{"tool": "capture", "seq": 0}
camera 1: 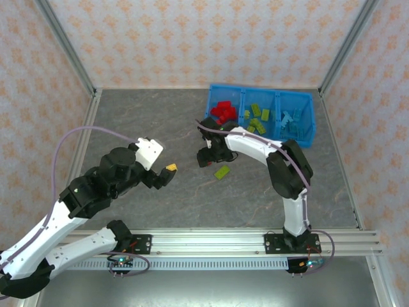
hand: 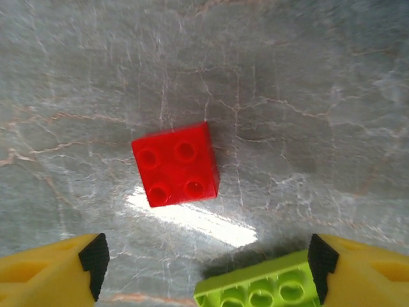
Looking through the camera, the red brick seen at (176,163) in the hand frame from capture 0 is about eleven centimetres away.
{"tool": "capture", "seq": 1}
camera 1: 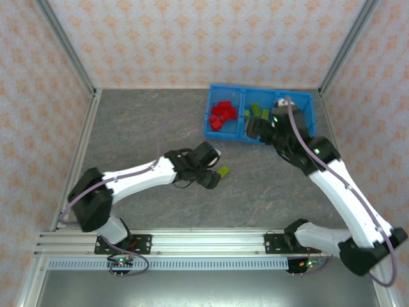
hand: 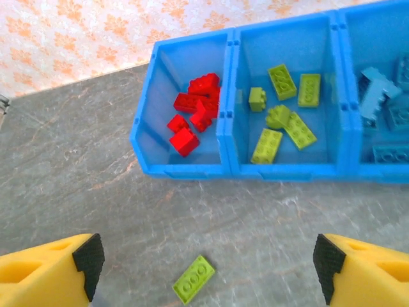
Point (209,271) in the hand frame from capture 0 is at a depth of fourteen centimetres.
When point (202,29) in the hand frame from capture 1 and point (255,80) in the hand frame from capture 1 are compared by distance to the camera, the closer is point (255,80) in the hand frame from capture 1.
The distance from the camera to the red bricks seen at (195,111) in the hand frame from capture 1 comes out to forty-eight centimetres.
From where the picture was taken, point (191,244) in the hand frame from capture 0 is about fourteen centimetres away.
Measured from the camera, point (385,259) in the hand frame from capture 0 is seven centimetres away.
